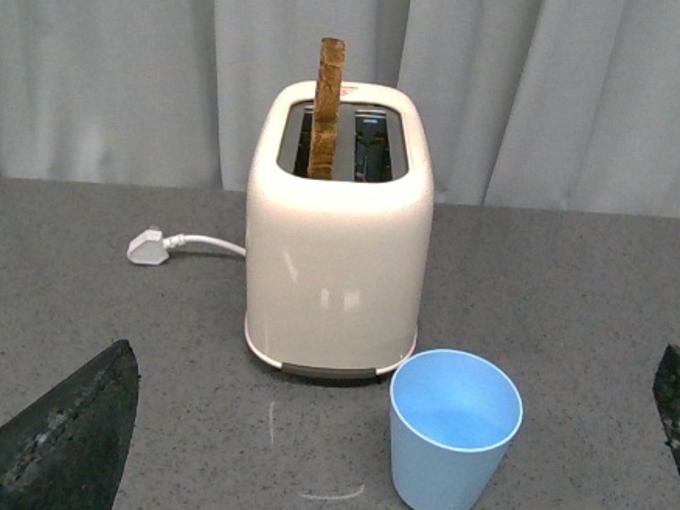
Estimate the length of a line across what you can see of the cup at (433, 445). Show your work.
Physical span ≈ 10.1 cm
Edges: (405, 503), (478, 357)
Span in pixels = √((478 − 405)² + (503 − 357)²) = 163 px
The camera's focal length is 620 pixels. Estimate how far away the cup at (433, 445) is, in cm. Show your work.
Distance = focal length × physical span / span in pixels = 620 × 10.1 / 163 = 38.4 cm
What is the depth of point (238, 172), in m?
0.72
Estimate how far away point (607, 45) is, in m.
0.61
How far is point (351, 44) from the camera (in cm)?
62.8
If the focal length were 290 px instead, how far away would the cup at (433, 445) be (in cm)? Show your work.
Distance = focal length × physical span / span in pixels = 290 × 10.1 / 163 = 18.0 cm
